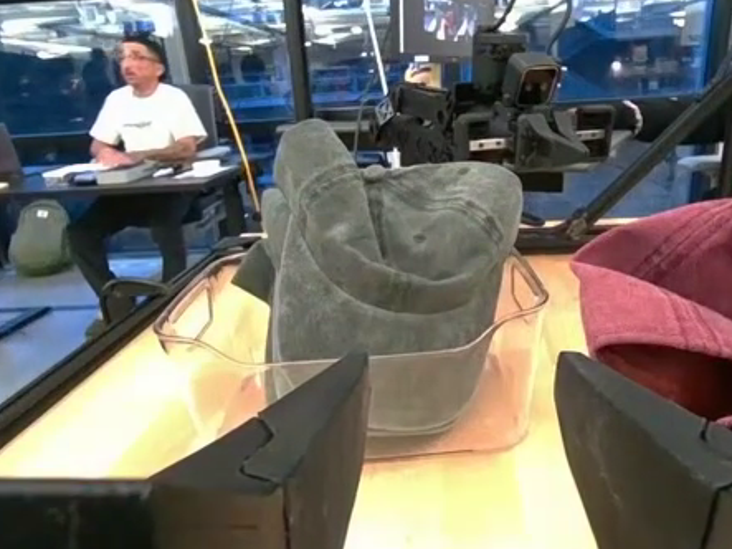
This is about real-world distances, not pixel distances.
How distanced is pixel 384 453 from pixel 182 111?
6.979ft

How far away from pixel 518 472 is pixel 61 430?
14.09 inches

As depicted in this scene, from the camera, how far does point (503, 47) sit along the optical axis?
54.2cm

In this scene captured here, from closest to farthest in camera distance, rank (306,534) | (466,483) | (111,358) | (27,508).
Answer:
1. (27,508)
2. (306,534)
3. (466,483)
4. (111,358)

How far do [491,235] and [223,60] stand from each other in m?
3.090

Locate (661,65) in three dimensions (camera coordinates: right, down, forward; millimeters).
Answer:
(1643, -1164, 2823)

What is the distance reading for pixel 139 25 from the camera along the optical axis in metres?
2.941

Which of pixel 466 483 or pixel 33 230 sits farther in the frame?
pixel 33 230

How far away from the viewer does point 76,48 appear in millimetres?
3005

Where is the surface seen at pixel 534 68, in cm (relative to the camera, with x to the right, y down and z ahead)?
(16.8, -20.5, 52.0)

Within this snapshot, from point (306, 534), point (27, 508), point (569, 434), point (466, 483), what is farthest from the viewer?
point (466, 483)

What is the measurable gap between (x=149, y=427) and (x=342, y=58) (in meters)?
2.793

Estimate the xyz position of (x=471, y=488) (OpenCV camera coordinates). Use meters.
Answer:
(0.067, 0.135, 0.330)

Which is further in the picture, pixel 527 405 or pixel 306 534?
pixel 527 405

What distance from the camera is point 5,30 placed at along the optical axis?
9.836 ft

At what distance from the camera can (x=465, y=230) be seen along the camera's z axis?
0.340 metres

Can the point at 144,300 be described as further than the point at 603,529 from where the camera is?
Yes

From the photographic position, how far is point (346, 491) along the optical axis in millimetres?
83

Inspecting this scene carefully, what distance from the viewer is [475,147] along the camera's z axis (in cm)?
52.6

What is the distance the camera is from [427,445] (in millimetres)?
369

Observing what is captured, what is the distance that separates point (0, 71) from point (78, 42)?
18.27 inches

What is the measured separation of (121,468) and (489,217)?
1.018 ft

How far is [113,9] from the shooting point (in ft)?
9.608
